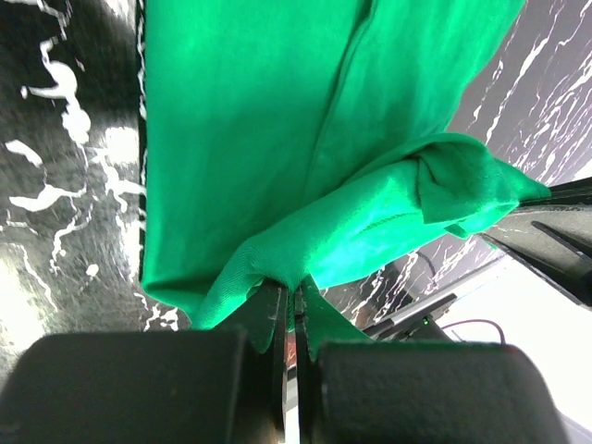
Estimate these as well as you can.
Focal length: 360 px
Which is at less depth: point 444,167 or point 260,243?
Point 260,243.

Which is at less depth: point 573,143 or point 443,94?
Point 443,94.

Which is at less depth: point 338,227 or point 177,217?
Point 338,227.

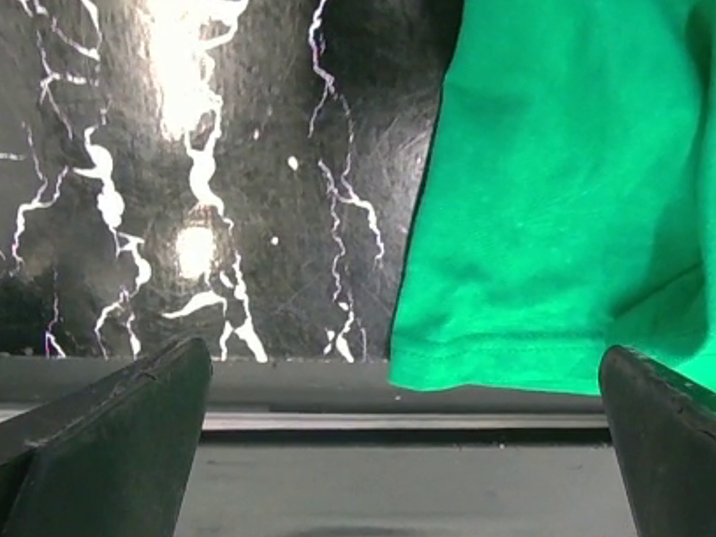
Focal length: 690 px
Which is at less depth: point 642,414 or point 310,182?
Point 642,414.

Which is at less depth: point 217,16 or point 247,240?
Point 217,16.

